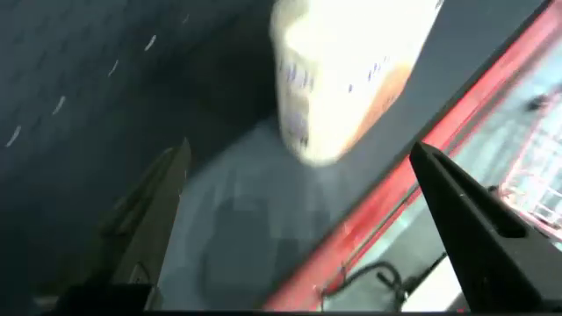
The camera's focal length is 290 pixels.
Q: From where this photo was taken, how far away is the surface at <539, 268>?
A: 6.8 cm
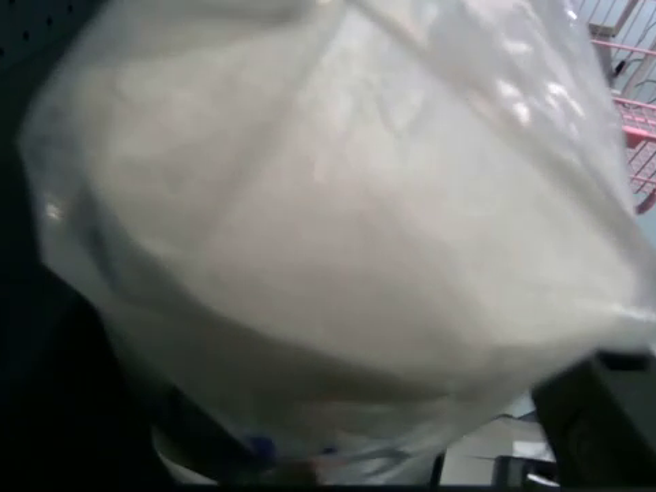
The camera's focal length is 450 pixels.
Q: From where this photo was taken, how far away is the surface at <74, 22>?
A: 34.9 cm
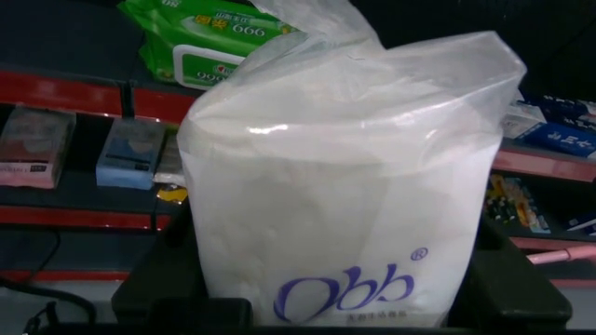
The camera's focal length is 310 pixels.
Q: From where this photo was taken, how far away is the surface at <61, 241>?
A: 96.2 cm
